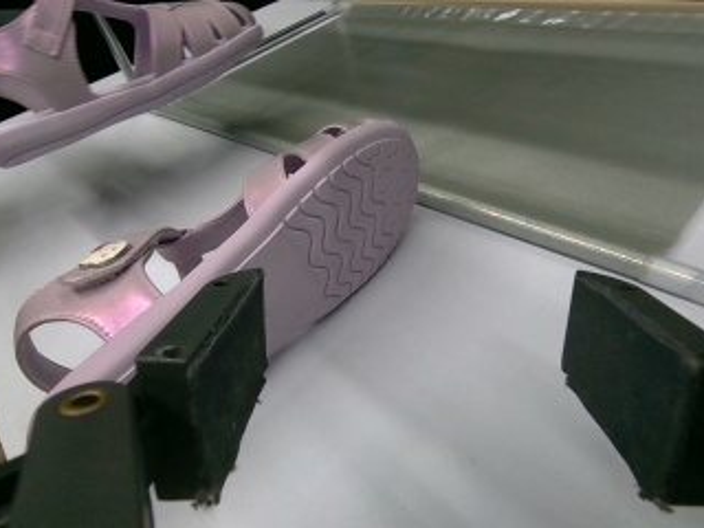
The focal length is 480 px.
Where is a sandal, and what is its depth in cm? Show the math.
Pixel: (313, 225)
Opposite edges: (31, 381), (416, 178)
Apparent size = sqrt((416 - 31)**2 + (381 - 178)**2) = 435 px
True size ~ 16.6 cm
Depth = focal length * true size / apparent size = 480 * 16.6 / 435 = 18.3 cm
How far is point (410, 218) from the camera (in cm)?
24.5
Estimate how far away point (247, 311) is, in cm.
9.0
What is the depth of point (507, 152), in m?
0.267
